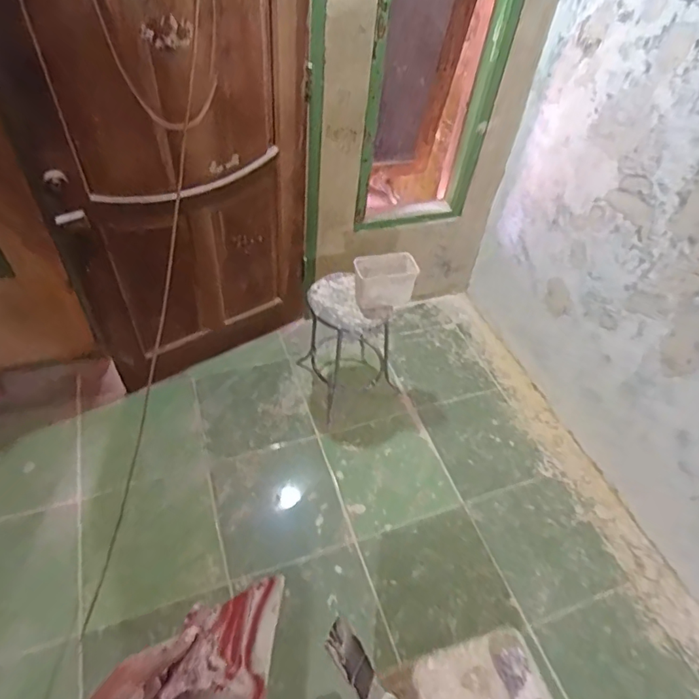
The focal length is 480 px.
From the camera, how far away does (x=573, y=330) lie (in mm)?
1818

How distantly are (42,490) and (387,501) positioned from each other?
1186 mm

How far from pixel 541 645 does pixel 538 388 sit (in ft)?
3.148

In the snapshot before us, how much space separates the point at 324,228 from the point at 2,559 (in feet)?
5.005

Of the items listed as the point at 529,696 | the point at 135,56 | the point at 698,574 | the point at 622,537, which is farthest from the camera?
the point at 622,537

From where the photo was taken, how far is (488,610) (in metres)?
1.503

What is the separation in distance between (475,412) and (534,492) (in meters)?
0.377

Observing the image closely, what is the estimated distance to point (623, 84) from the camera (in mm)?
1398

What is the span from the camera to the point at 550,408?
6.407 feet

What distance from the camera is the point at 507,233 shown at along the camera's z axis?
202.9 cm

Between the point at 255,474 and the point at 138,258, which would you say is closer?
the point at 138,258

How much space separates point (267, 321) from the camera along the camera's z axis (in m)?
2.059

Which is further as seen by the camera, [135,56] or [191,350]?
[191,350]

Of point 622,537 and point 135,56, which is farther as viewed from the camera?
point 622,537

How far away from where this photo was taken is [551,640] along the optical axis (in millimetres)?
1457

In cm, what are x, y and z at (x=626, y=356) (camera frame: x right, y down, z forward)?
(94.1, 2.3, 164.0)

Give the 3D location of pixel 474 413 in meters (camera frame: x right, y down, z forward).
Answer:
(0.507, 0.259, 1.959)

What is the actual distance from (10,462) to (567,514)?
195.3 centimetres

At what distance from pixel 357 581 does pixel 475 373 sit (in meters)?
1.046

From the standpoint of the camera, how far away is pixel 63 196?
1219 mm

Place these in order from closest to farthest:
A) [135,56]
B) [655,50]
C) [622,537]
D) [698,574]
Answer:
[135,56]
[655,50]
[698,574]
[622,537]

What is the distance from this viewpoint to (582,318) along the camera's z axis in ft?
5.800

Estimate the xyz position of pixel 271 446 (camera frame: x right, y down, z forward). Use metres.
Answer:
(-0.294, 0.366, 1.829)
